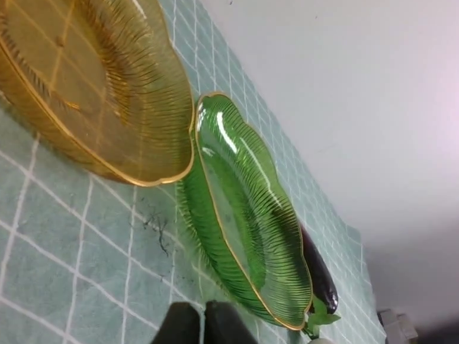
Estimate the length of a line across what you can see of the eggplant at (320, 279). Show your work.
Actual size ≈ 11.7 cm
Edge pixels: (304, 227), (331, 313)
Size in the image = √((331 − 304)² + (313 − 227)²) = 90 px
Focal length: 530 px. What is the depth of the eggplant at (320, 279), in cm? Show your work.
Distance = focal length × actual size ÷ size in the image = 530 × 11.7 ÷ 90 = 68.9 cm
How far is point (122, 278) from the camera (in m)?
0.348
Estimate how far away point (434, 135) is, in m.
0.971
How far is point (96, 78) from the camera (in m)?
0.413
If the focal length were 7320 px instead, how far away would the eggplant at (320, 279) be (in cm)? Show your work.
Distance = focal length × actual size ÷ size in the image = 7320 × 11.7 ÷ 90 = 951.6 cm
